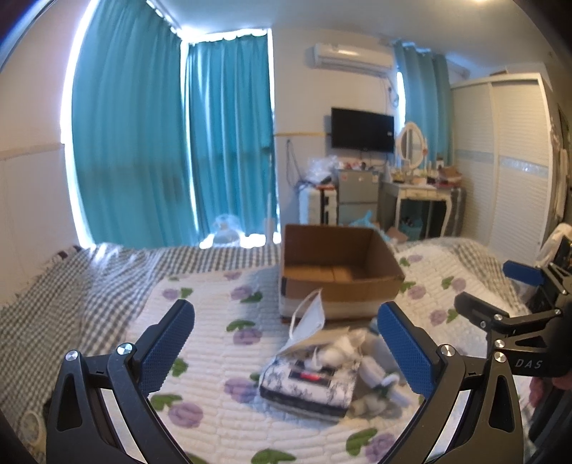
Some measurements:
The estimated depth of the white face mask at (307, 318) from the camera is twenty-nine centimetres.
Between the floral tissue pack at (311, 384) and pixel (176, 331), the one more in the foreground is pixel (176, 331).
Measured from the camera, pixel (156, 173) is one hundred forty-five centimetres away.
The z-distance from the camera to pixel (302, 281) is thirty-three centimetres.
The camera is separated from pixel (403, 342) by eight centimetres.
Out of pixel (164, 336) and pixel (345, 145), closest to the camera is pixel (164, 336).
